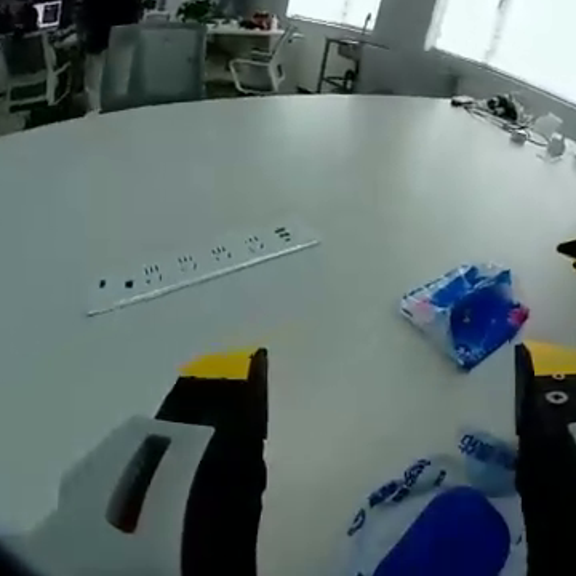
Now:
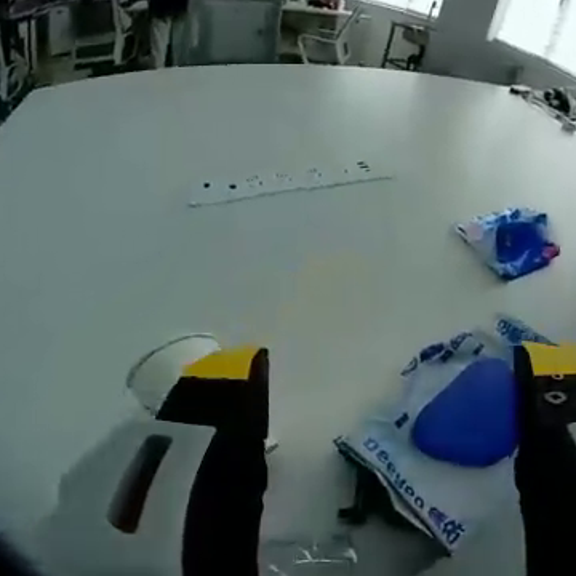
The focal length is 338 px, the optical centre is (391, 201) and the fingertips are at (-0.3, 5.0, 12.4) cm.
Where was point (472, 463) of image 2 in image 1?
out of view
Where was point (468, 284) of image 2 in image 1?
[421, 379]
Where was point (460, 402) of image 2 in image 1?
[424, 547]
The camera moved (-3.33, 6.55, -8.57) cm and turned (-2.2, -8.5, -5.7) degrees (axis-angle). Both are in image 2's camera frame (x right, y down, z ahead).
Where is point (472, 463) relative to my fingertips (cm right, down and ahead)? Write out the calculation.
Match in image 1: out of view, so can't triangulate
Depth by eye ~ 16.5 cm
Right of the camera ~ 5.3 cm
Down from the camera ~ 16.9 cm
Offset = (right, down, depth) - fingertips = (5.3, 16.9, 16.5) - (-0.3, 5.0, 12.4) = (5.6, 11.9, 4.1) cm
Between the fingers? no
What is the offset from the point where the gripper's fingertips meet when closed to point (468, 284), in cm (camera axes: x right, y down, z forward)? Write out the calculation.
Match in image 1: (421, 379)
Lens distortion: too large to triangulate
Depth by eye ~ 35.3 cm
Right of the camera ~ 8.3 cm
Down from the camera ~ 9.0 cm
Offset = (right, down, depth) - fingertips = (8.3, 9.0, 35.3) - (-0.3, 5.0, 12.4) = (8.6, 4.0, 22.9) cm
Between the fingers? no
